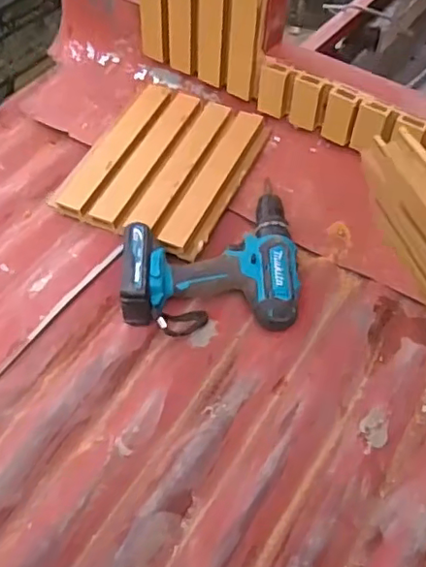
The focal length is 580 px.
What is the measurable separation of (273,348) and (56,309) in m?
0.263

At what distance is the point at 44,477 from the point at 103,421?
3.28 inches

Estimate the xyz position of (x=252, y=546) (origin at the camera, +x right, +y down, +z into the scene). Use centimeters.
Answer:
(4.0, 26.6, 57.4)

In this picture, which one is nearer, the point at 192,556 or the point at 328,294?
the point at 192,556

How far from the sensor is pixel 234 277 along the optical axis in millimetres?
694

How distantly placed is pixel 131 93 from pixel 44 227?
0.258 m

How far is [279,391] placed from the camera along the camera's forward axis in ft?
2.178

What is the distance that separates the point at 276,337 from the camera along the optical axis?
68.9cm

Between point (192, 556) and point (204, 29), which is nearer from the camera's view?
point (192, 556)

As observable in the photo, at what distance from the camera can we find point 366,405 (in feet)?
2.115

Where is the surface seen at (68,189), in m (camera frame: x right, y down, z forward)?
(-0.189, -0.123, 0.770)

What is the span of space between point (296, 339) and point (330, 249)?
13.7 cm

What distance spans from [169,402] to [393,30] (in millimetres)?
1770

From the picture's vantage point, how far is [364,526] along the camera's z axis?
580 millimetres

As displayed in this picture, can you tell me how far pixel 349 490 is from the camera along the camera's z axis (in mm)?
585

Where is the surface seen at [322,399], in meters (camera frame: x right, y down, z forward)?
(0.122, 0.130, 0.636)

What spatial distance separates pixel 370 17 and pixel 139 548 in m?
1.789

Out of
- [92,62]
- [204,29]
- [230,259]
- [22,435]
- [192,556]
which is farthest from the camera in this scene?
[92,62]

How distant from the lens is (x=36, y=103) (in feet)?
3.012

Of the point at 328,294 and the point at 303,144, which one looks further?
the point at 303,144

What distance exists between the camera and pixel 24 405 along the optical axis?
65.8 cm

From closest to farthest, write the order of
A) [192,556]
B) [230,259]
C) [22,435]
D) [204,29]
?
[192,556] < [22,435] < [230,259] < [204,29]

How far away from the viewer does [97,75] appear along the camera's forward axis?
0.894 meters
